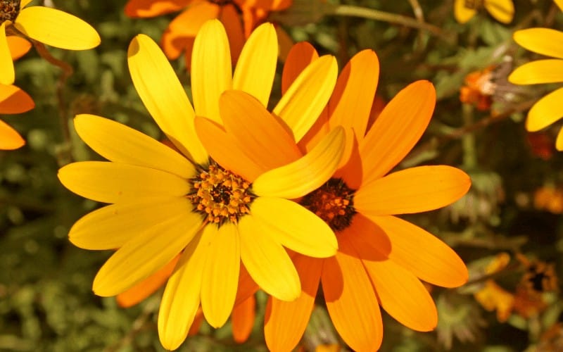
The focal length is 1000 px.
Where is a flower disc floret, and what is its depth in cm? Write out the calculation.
Pixel: (220, 194)
Edges: (193, 177), (248, 212)
Apparent size = √((248 - 193)² + (212 - 177)²) = 65 px
Physical size ≈ 1.5 cm
Distance = focal length · physical size / apparent size = 1000 · 1.5 / 65 = 23.1 cm
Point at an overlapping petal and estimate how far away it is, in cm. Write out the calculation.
Pixel: (164, 96)
Edges: (134, 39), (199, 162)
Apparent size = √((199 - 134)² + (162 - 39)²) = 139 px
Physical size ≈ 3.1 cm
Distance = focal length · physical size / apparent size = 1000 · 3.1 / 139 = 22.3 cm
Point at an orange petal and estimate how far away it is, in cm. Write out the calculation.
Pixel: (412, 191)
Edges: (354, 202), (469, 179)
Apparent size = √((469 - 354)² + (202 - 179)²) = 117 px
Physical size ≈ 2.5 cm
Distance = focal length · physical size / apparent size = 1000 · 2.5 / 117 = 21.4 cm
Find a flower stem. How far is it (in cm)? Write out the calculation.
Pixel: (388, 19)
Edges: (335, 6), (452, 39)
Apparent size = √((452 - 335)² + (39 - 6)²) = 122 px
Physical size ≈ 3.2 cm
Distance = focal length · physical size / apparent size = 1000 · 3.2 / 122 = 26.2 cm
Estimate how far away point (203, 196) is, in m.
0.23
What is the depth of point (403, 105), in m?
0.21
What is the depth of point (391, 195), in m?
0.22
